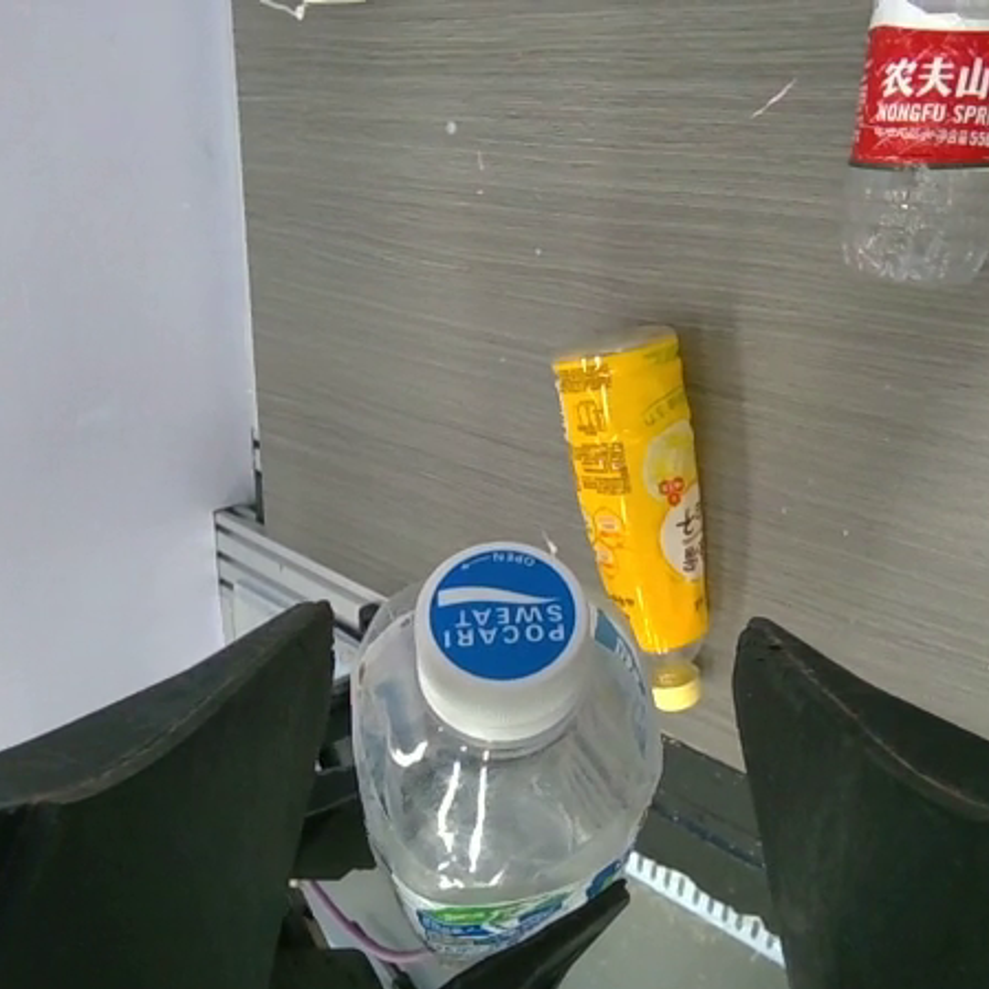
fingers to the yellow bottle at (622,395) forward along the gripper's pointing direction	0.246 metres
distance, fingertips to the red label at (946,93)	0.281 metres
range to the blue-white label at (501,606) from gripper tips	0.007 metres
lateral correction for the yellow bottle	0.040 metres right
